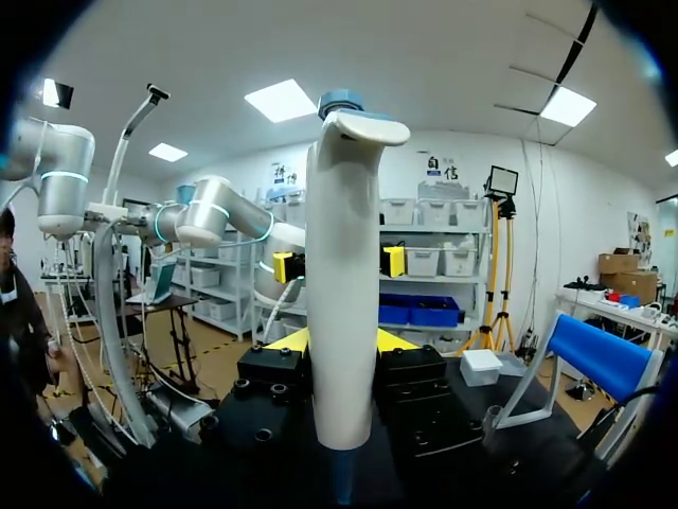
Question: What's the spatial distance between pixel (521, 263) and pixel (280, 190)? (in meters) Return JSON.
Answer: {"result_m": 3.16}

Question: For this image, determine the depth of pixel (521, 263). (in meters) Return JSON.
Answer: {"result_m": 1.93}

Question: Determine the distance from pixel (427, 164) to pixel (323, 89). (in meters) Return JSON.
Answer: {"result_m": 1.40}

